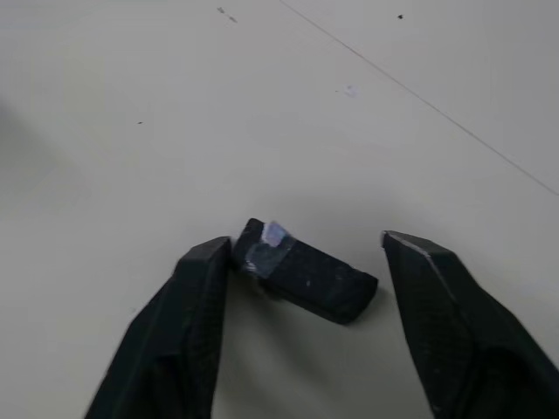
How long is the small dark block at pixel (307,271) physically? In m, please. -> approx. 0.038 m
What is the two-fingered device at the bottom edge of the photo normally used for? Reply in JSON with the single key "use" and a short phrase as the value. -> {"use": "grasping and picking up objects"}
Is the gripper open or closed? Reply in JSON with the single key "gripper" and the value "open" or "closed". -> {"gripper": "open"}
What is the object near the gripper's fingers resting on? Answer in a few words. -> A pale, flat surface
